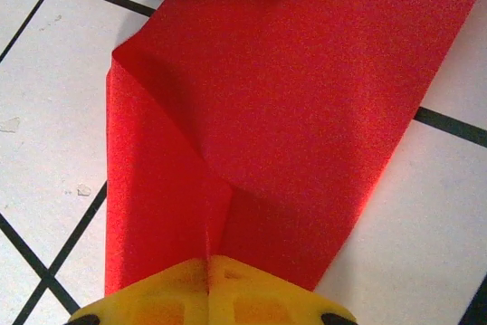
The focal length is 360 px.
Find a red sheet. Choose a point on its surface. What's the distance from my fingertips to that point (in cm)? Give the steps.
Where the fingertips would meet: pixel (206, 277), depth ≈ 9.3 cm
Red sheet: pixel (260, 113), depth ≈ 10.5 cm
Ahead = object depth − fingertip depth = 10.5 − 9.3 = 1.2 cm
Right of the fingertips ≈ 1.6 cm
Down from the fingertips ≈ -4.4 cm
Distance = √(ahead² + right² + down²) = √(1.2² + 1.6² + (-4.4)²) = 4.8 cm
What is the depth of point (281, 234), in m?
0.09
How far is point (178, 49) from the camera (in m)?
0.12
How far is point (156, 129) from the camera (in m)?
0.12
